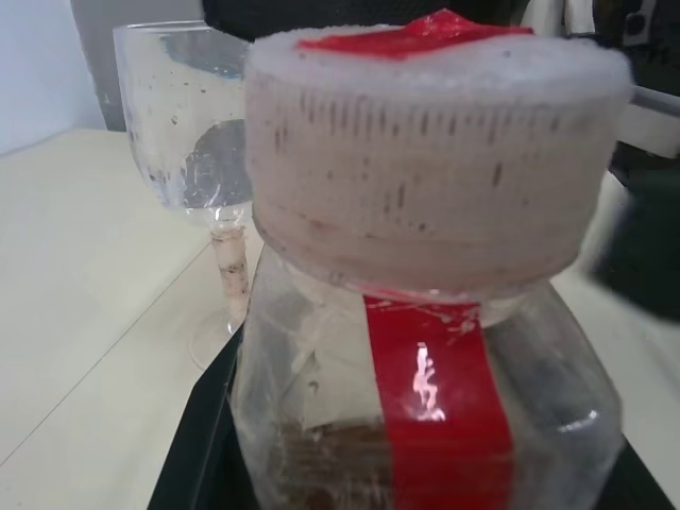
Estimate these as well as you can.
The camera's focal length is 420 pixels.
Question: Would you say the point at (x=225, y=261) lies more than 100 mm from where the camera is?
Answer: Yes.

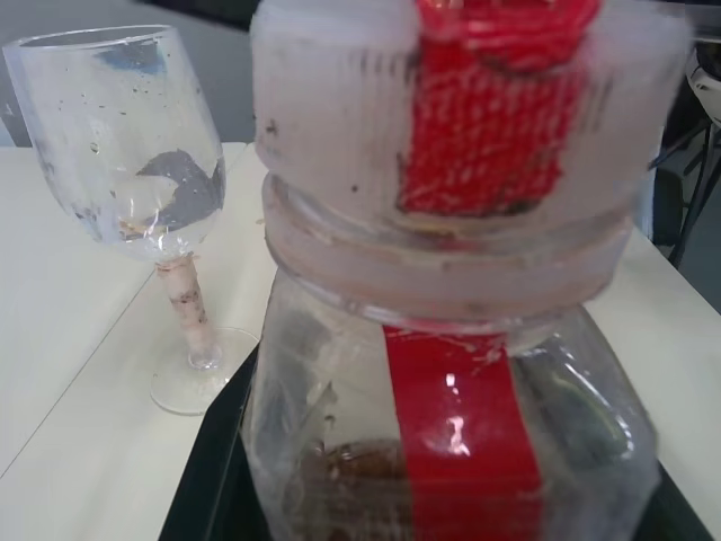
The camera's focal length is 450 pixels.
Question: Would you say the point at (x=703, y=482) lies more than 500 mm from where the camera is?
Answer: No.

